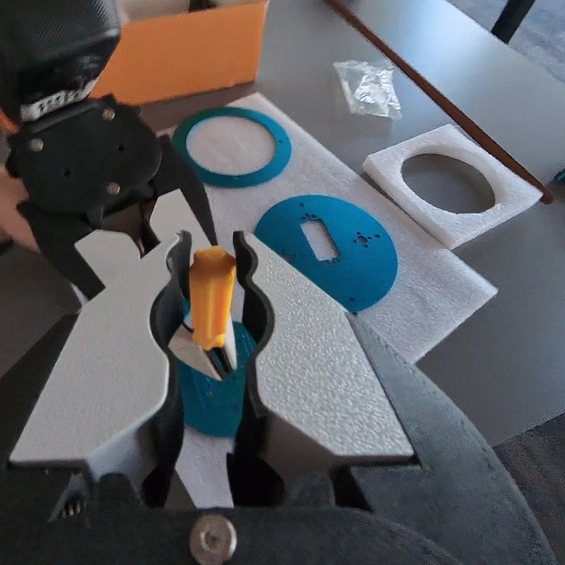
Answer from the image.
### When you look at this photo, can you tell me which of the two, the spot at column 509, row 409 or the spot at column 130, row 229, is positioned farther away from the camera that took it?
spot at column 509, row 409

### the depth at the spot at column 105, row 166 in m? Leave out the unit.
0.183

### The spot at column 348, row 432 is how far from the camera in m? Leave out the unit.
0.071

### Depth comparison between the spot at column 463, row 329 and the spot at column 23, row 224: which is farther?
spot at column 463, row 329

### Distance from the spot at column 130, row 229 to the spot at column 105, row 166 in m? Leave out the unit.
0.041

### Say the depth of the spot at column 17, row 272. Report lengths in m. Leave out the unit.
0.273

